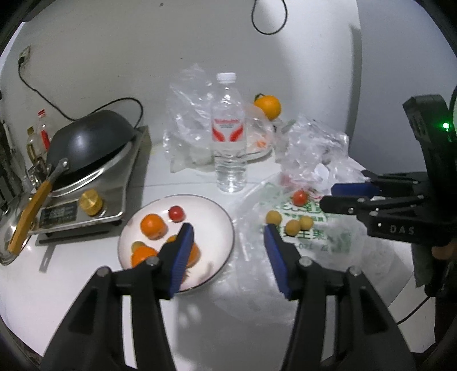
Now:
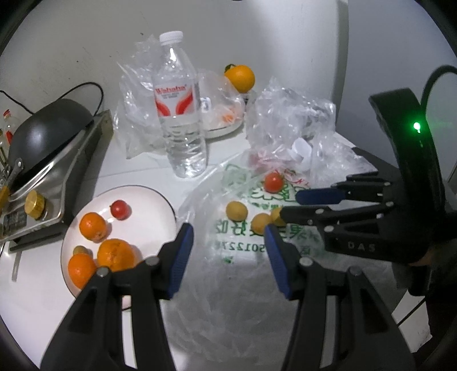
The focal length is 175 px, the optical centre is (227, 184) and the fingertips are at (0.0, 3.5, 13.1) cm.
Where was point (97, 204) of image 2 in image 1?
[154, 208]
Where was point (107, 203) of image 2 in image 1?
[165, 208]
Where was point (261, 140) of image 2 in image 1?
[291, 165]
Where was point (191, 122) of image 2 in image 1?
[241, 148]
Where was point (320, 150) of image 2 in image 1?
[335, 173]
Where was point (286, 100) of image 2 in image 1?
[311, 133]
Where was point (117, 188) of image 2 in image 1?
[172, 196]
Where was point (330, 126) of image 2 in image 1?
[344, 154]
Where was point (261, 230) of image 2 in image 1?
[292, 232]
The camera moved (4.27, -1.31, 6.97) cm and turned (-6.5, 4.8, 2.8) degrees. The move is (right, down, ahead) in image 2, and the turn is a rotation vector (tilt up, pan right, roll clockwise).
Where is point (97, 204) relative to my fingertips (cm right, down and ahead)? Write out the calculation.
In image 1: (154, 208)
Lens distortion: too large to triangulate
Estimated depth ≈ 20.7 cm
Right of the camera ≈ -19.3 cm
Down from the camera ≈ 3.0 cm
From the fingertips = (right, down, depth) − fingertips = (-19.3, 3.0, 20.7) − (0.0, 3.5, 13.1) = (-19.3, -0.5, 7.6) cm
Between the fingers? no
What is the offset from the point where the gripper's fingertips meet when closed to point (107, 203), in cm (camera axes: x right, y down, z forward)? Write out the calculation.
In image 1: (165, 208)
Lens distortion: too large to triangulate
Estimated depth ≈ 21.5 cm
Right of the camera ≈ -17.7 cm
Down from the camera ≈ 2.9 cm
From the fingertips = (right, down, depth) − fingertips = (-17.7, 2.9, 21.5) − (0.0, 3.5, 13.1) = (-17.7, -0.6, 8.4) cm
Between the fingers? no
